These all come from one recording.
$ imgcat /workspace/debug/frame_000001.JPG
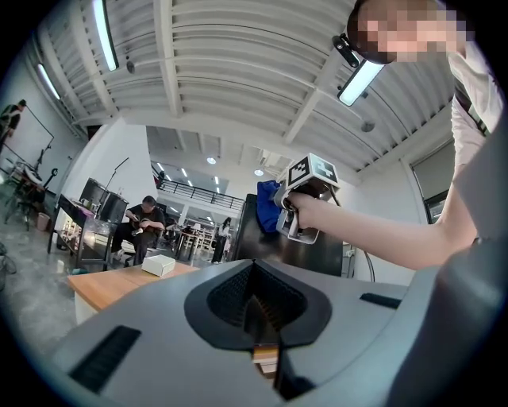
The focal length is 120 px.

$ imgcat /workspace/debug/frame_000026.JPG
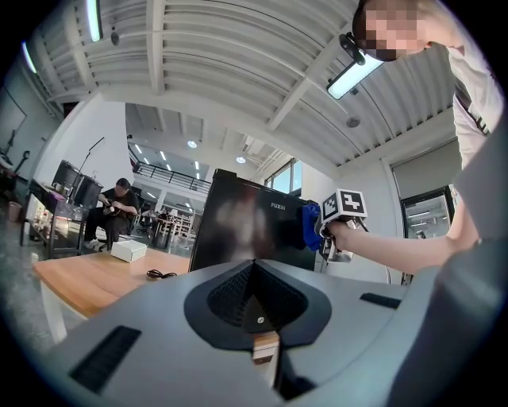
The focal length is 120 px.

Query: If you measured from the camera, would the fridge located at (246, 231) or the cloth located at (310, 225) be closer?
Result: fridge
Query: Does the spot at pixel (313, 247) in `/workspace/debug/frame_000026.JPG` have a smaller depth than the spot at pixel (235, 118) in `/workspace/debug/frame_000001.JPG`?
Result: yep
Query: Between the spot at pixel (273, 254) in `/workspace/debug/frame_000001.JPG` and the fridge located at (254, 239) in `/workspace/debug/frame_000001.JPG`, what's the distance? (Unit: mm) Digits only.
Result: 75
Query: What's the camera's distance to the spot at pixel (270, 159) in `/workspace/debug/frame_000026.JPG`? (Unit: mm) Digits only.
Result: 5737
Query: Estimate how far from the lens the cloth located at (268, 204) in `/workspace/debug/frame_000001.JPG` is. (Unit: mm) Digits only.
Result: 332
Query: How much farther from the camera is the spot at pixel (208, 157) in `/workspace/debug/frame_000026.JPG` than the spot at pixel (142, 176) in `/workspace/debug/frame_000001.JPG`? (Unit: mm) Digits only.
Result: 2494
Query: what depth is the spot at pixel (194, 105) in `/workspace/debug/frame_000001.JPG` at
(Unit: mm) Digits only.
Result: 1505
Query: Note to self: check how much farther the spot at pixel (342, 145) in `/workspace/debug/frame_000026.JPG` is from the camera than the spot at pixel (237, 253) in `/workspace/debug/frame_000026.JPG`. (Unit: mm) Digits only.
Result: 1594
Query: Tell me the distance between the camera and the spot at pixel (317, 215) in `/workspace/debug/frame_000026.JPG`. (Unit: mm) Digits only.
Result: 371
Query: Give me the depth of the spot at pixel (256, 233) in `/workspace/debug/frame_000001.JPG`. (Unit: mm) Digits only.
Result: 340
